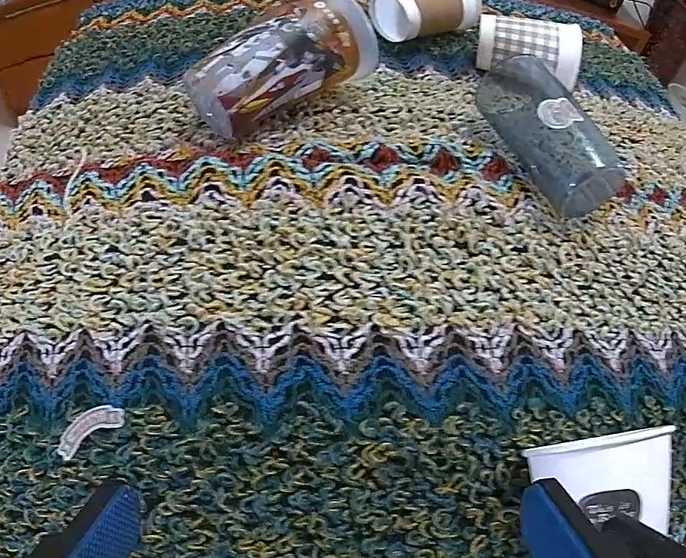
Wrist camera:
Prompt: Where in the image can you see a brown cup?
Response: 425,11

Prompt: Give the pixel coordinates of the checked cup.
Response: 532,44

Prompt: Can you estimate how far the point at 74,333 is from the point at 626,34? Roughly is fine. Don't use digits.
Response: one hundred eighty-two centimetres

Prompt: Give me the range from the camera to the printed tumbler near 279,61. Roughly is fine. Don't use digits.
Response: twenty-seven centimetres

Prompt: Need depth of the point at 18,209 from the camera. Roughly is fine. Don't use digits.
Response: twenty-seven centimetres

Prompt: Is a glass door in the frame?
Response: no

